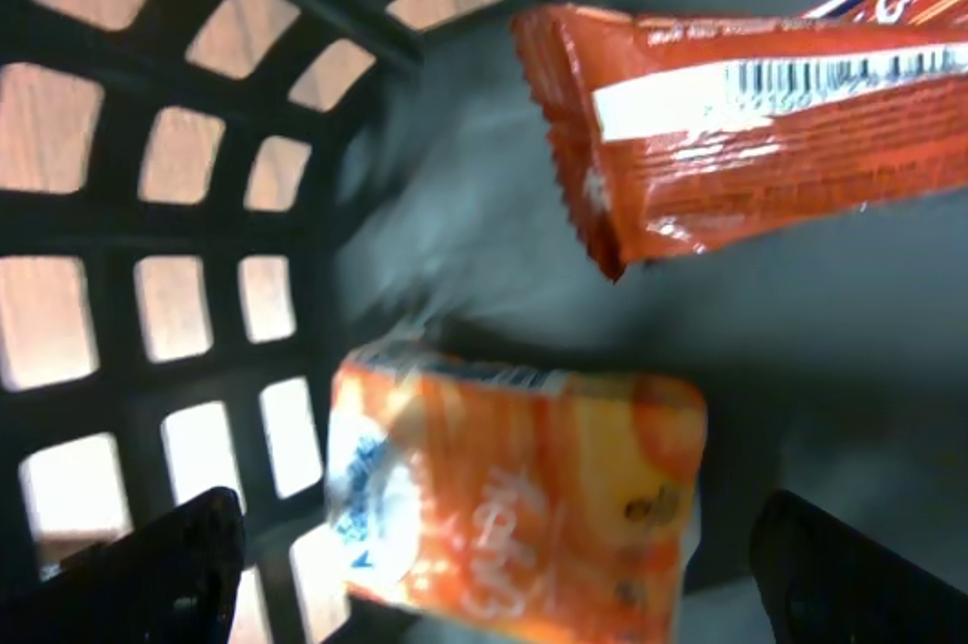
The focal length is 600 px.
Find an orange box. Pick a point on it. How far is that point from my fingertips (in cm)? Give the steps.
Where the fingertips would meet: pixel (487, 526), depth ≈ 9.5 cm
Orange box: pixel (516, 489), depth ≈ 10.7 cm
Forward = object depth - fingertip depth = 10.7 - 9.5 = 1.2 cm
Right of the fingertips ≈ 0.5 cm
Down from the fingertips ≈ -0.3 cm
Straight-line distance = sqrt(forward^2 + right^2 + down^2) = sqrt(1.2^2 + 0.5^2 + (-0.3)^2) = 1.3 cm
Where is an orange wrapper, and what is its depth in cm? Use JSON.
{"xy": [763, 112], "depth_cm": 8.9}
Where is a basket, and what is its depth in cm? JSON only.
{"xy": [125, 299], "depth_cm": 10.4}
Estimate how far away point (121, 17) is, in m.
0.090
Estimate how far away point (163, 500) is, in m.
0.108
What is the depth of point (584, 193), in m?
0.109
